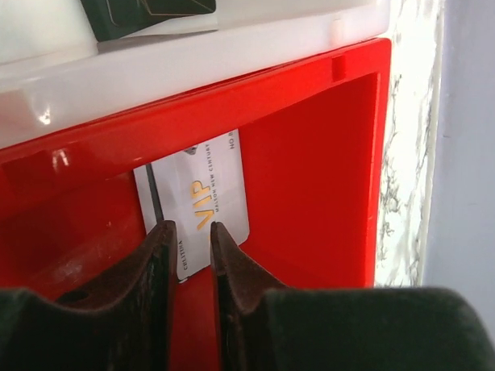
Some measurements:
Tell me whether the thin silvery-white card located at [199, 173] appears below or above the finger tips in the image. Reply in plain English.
The thin silvery-white card located at [199, 173] appears above the finger tips in the image.
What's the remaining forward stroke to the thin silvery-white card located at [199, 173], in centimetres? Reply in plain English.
3.6 centimetres ahead.
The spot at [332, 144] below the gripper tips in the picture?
No.
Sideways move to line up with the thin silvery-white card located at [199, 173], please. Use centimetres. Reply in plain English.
About 0.2 centimetres right.
